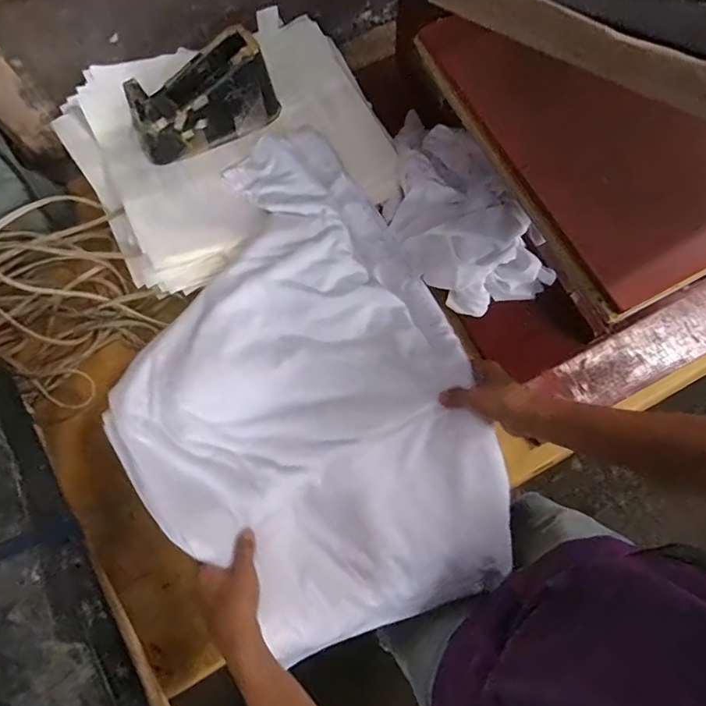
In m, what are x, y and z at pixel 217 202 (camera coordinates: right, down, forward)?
(-0.189, -0.210, 0.685)

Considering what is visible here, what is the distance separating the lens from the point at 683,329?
0.686m

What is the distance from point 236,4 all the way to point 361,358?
1.861ft

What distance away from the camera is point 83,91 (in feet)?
2.327

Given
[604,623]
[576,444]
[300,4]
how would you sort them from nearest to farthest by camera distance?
[604,623], [576,444], [300,4]

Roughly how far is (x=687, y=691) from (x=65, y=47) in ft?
3.273

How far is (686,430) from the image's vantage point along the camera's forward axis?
1.480 feet

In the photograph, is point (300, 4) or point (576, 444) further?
point (300, 4)

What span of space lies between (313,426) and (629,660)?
39.0 centimetres

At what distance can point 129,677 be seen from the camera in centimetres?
46.2

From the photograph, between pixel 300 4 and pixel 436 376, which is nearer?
pixel 436 376

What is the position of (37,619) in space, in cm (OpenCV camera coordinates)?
(-28.8, 24.4, 44.8)

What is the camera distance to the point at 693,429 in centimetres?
44.8

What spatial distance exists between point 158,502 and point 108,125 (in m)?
0.556

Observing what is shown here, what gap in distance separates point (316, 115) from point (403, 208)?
0.204 m

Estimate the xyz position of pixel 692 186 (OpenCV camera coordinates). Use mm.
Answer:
(388, -190, 557)

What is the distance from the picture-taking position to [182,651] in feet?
2.025

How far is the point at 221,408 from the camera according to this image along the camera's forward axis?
23.98 inches

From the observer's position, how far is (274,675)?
452 mm

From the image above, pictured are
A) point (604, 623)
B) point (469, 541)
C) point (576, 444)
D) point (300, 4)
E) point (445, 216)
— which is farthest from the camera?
point (300, 4)

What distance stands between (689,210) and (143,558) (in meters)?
0.813

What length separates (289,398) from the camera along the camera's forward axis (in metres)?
0.624

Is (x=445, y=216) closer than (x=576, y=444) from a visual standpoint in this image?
No
